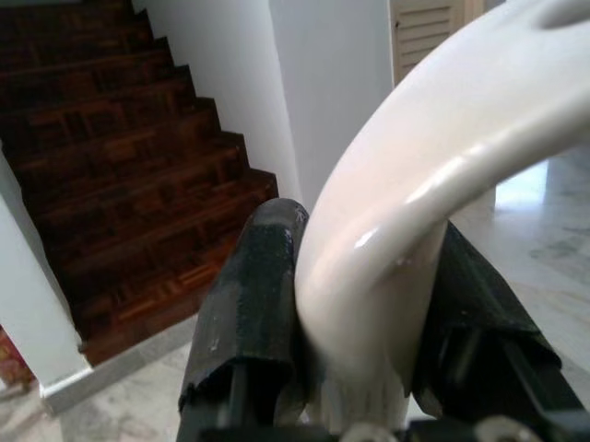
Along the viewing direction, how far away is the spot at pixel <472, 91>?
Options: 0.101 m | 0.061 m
0.061 m
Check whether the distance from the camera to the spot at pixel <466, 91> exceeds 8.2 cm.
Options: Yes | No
No
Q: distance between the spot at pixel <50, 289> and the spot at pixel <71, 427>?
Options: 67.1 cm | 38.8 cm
38.8 cm
